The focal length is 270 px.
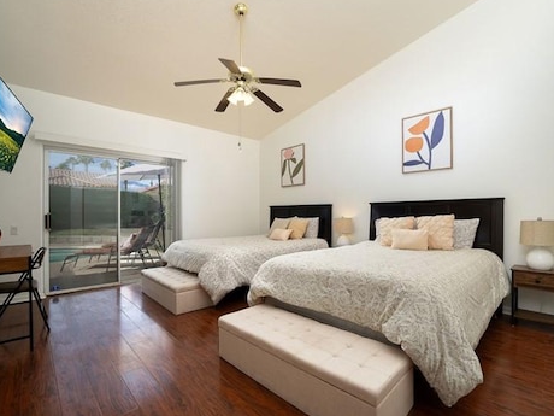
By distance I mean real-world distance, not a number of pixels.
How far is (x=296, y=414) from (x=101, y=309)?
9.27ft

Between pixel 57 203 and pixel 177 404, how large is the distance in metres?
3.64

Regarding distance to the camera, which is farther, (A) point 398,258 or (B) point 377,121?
(B) point 377,121

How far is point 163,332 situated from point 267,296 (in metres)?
1.12

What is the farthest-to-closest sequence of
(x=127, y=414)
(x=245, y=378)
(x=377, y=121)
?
(x=377, y=121) → (x=245, y=378) → (x=127, y=414)

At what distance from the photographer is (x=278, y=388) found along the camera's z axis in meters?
1.66

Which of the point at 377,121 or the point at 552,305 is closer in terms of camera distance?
the point at 552,305

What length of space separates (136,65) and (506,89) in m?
4.35

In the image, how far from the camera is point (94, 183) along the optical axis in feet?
13.9

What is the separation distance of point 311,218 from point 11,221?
413cm

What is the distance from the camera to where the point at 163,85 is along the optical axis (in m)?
3.89

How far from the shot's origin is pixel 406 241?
9.63 ft

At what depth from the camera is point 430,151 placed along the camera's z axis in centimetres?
349

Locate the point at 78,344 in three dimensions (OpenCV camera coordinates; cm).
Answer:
(-173, 120, 242)

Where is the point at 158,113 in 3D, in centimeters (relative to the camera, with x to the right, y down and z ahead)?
(-195, -155, 461)

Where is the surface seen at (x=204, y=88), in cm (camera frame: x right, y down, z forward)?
(-107, -177, 413)

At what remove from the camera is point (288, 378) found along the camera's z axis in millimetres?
1590

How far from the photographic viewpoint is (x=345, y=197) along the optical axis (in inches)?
176

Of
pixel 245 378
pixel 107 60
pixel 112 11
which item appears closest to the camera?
pixel 245 378

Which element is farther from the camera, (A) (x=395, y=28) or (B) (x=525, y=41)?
(A) (x=395, y=28)

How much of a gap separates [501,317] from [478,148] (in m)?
1.91

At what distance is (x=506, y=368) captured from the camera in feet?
6.34

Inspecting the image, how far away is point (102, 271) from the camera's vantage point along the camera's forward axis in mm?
4363
